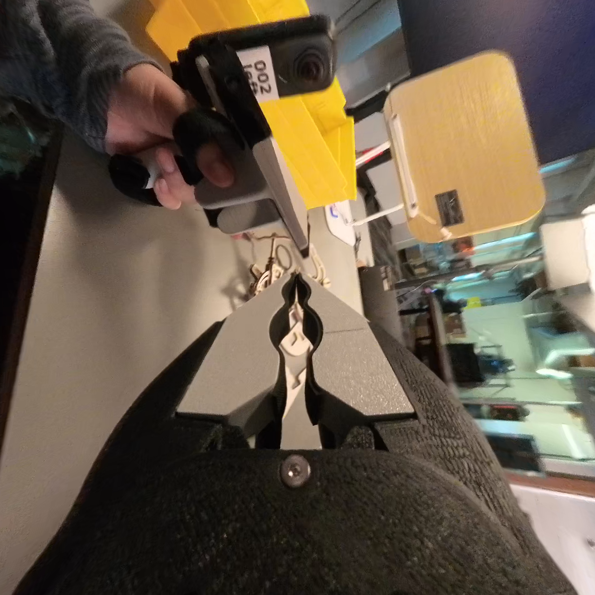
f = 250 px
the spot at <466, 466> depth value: 2.1 inches
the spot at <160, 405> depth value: 2.6 inches
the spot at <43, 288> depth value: 5.7 inches
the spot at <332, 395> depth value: 2.7 inches
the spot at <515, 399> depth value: 194.7 inches
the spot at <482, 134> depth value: 19.1 inches
